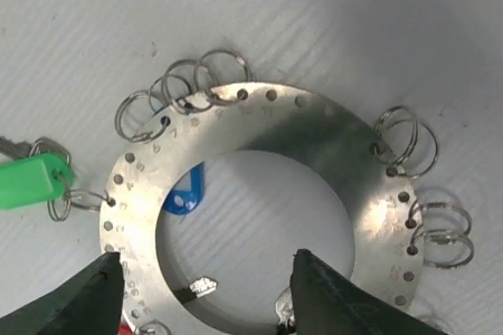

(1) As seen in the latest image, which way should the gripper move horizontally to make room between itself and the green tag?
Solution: right
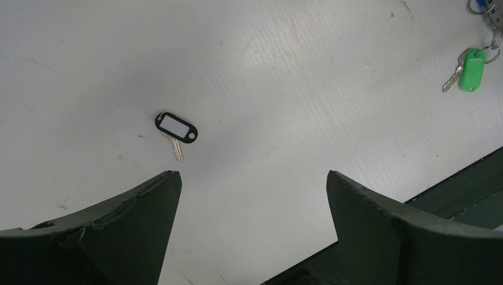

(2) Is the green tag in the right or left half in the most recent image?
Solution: right
